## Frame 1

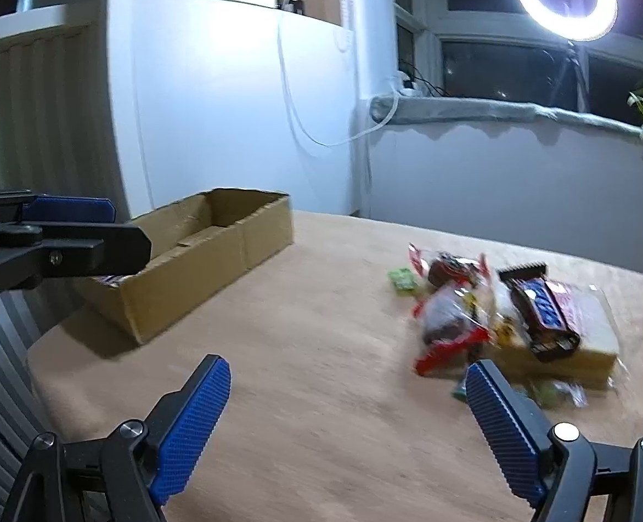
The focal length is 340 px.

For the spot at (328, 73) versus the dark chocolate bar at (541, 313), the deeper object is the spot at (328, 73).
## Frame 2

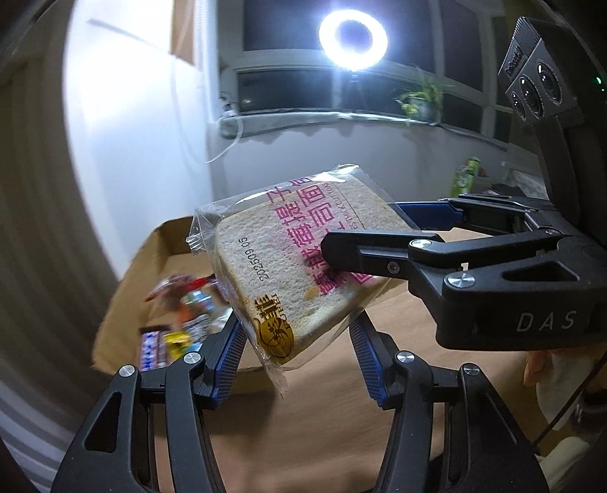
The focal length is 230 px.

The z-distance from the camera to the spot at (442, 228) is 13.2 cm.
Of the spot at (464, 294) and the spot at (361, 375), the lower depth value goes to the spot at (464, 294).
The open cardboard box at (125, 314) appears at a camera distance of 19.9 cm.
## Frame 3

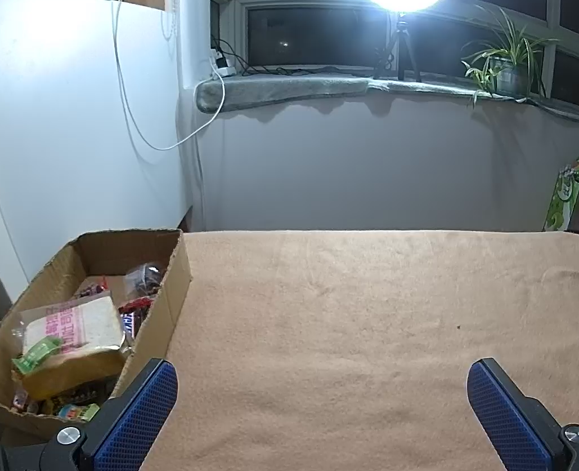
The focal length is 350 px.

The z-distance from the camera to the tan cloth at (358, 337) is 31.7 cm.
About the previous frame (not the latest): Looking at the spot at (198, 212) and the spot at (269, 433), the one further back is the spot at (269, 433).
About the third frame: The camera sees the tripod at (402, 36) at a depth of 77.8 cm.
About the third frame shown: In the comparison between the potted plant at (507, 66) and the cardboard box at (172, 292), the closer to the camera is the cardboard box.
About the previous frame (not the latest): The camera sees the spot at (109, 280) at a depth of 20.4 cm.
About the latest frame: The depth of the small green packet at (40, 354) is 21.2 cm.
